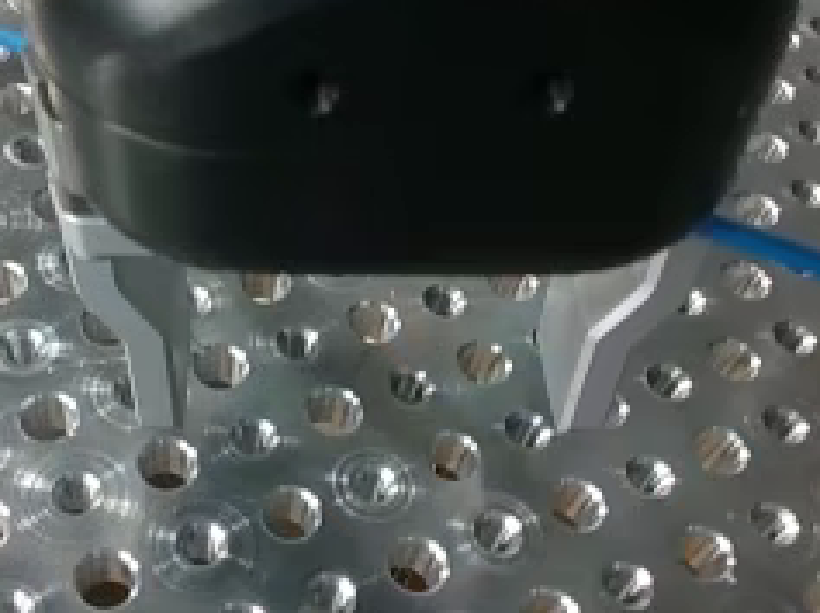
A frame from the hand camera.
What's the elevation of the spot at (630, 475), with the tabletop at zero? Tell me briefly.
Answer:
It's 0.000 m up.
